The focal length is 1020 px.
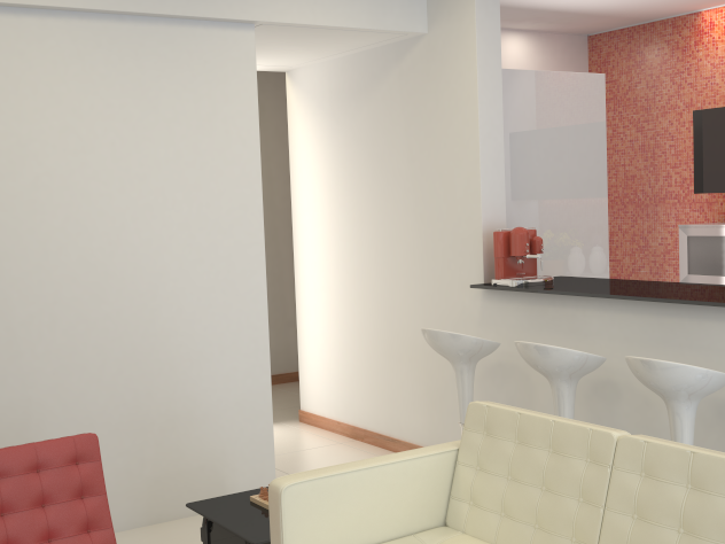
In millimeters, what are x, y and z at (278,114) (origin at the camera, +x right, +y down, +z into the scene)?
(-811, -1517, 9780)

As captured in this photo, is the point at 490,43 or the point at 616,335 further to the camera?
the point at 490,43

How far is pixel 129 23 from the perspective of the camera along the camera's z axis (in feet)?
17.8

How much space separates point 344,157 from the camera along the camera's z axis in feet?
23.9

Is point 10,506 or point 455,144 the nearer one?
point 10,506

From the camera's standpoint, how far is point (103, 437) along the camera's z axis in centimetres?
541

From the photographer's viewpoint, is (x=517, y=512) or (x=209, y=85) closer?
(x=517, y=512)

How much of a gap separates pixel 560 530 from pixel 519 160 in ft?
11.1

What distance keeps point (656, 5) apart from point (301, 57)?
117 inches

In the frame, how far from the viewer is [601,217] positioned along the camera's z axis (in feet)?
22.4

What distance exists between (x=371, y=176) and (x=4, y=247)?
272cm

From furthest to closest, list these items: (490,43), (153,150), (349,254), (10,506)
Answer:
1. (349,254)
2. (490,43)
3. (153,150)
4. (10,506)

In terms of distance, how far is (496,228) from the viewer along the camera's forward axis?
6.11m

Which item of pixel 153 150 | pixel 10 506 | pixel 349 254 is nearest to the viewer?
pixel 10 506

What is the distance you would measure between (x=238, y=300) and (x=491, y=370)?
1565 mm

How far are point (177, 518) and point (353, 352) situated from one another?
83.4 inches

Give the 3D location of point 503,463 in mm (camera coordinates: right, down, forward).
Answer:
(521, 709, 3762)

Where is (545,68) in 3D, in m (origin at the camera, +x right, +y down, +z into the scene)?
(1.65, -1.83, 9.16)

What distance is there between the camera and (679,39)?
8.56 metres

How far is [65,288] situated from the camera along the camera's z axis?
17.3 ft

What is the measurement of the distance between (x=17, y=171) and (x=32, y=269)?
1.63ft

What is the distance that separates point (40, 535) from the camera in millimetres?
3965

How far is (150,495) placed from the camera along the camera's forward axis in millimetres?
5566
